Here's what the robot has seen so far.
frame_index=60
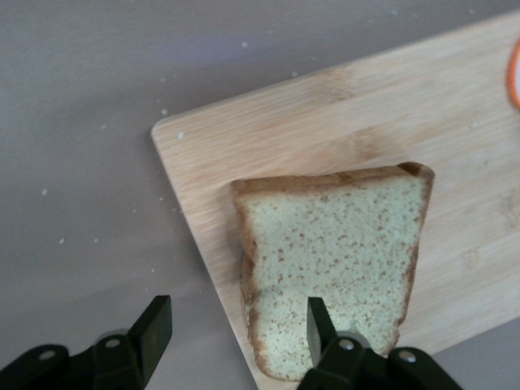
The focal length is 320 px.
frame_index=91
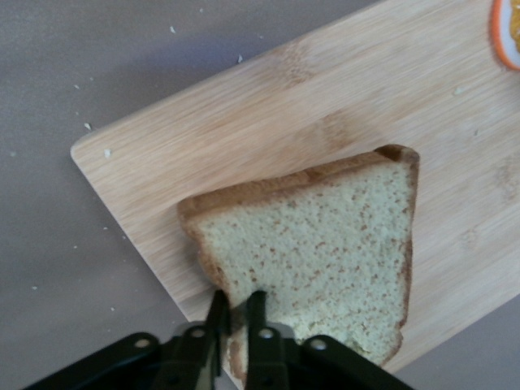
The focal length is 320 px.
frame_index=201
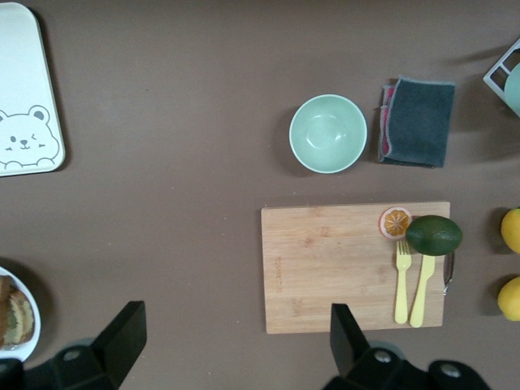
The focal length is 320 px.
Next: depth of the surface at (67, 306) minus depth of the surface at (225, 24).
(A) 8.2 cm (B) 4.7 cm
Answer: A
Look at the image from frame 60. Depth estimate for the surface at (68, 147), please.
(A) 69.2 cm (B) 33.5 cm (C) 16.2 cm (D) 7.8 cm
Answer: C
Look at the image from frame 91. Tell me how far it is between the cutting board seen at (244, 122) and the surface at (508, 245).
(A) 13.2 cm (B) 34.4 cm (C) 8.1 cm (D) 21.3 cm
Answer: D
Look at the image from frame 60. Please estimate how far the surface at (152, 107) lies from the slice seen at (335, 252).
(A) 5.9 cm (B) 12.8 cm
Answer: B
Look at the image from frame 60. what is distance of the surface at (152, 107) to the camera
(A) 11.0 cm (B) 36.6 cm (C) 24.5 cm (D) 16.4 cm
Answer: D
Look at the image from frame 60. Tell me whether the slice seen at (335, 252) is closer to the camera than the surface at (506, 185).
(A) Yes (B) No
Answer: A
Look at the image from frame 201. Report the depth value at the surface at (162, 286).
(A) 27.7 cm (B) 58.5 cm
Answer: B
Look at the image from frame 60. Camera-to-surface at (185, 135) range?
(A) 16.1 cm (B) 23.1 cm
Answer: A
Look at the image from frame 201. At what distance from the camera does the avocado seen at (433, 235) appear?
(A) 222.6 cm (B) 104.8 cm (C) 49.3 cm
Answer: C
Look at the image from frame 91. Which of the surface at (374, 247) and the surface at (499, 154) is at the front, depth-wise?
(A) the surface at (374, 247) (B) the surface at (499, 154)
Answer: A
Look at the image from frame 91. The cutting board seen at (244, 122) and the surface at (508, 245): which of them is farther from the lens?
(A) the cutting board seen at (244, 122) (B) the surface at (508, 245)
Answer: B
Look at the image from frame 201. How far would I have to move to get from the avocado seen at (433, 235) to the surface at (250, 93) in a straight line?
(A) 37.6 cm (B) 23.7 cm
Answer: A
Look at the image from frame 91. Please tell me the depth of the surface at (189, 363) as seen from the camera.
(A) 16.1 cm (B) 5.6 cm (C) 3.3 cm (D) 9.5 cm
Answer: D
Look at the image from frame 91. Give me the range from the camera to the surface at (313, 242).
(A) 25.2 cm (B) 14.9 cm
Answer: B
